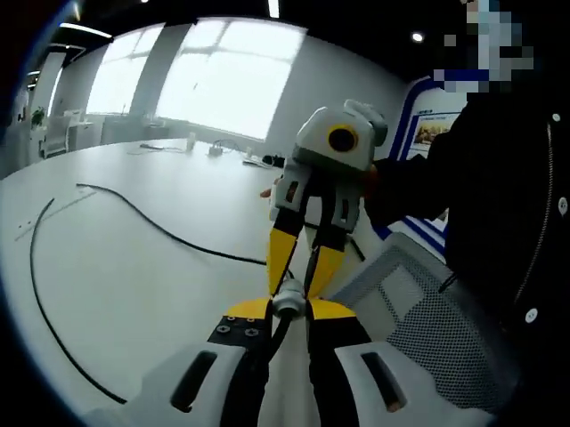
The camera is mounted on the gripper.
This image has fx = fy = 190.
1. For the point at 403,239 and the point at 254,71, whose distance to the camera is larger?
The point at 254,71.
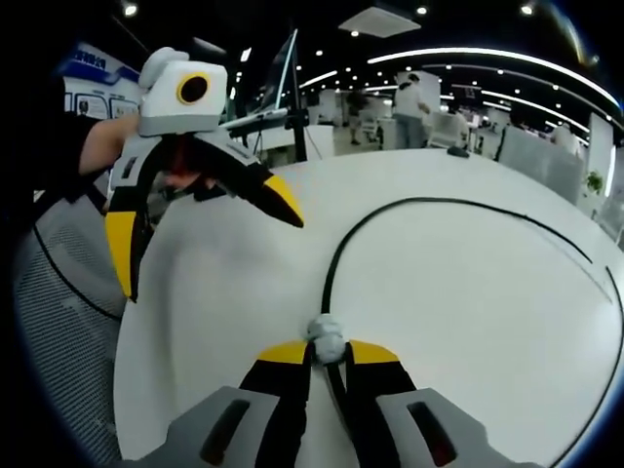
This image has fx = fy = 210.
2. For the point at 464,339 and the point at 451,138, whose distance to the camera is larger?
The point at 451,138.
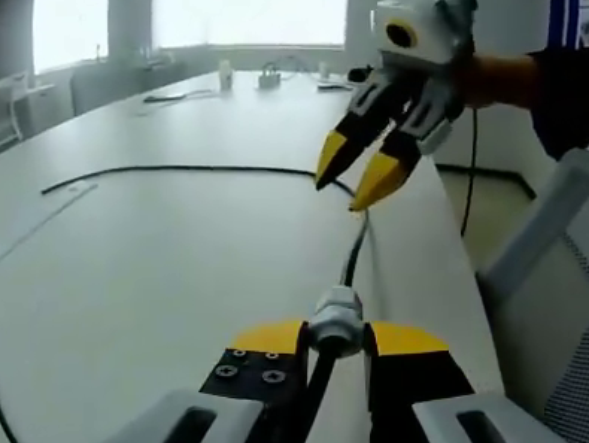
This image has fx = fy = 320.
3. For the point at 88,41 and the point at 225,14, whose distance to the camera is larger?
The point at 88,41.
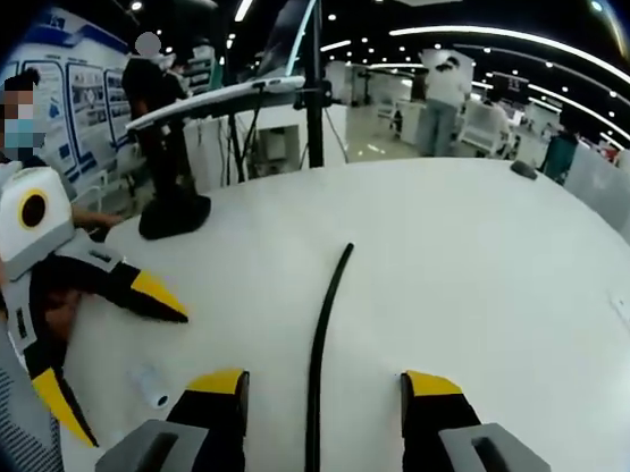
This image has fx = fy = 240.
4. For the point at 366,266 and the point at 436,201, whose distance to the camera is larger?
The point at 436,201.
